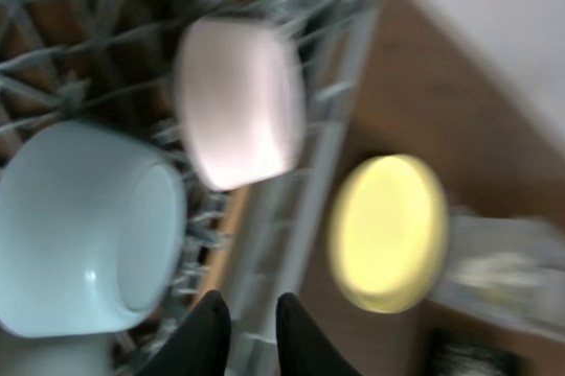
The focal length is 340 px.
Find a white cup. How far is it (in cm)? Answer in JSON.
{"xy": [83, 233], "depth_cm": 14.5}
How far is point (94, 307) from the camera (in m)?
0.15
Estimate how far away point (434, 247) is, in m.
0.45
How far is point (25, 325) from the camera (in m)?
0.16
